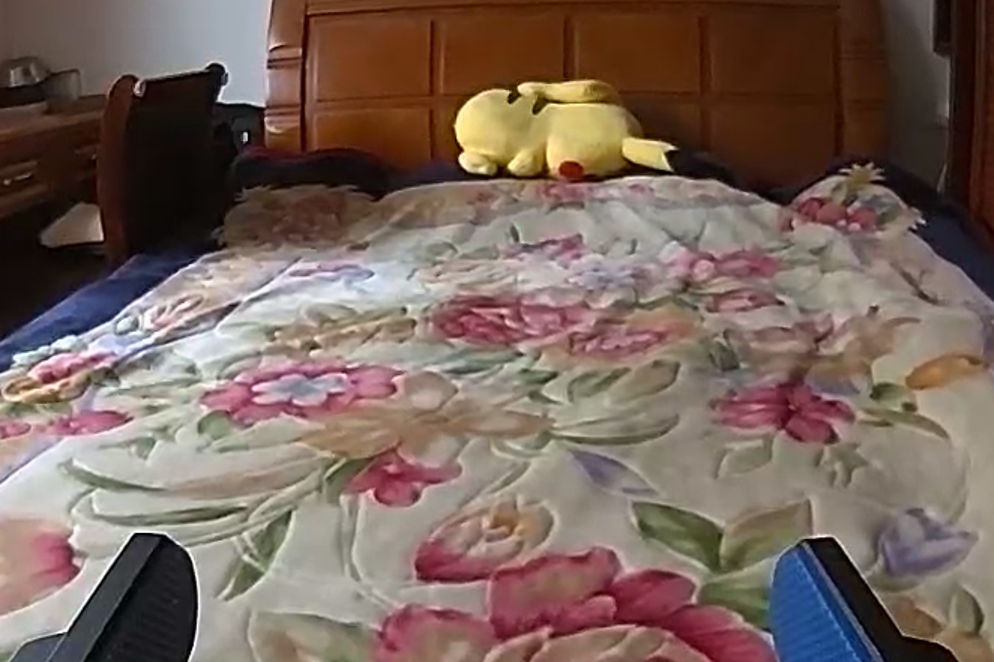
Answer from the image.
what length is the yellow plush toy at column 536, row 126 Around 0.37 m long.
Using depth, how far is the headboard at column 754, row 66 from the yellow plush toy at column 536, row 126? That's roughly 0.51 m.
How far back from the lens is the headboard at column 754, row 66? Maybe 1.93 m.
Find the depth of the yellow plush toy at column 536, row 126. Looks like 1.87 m.
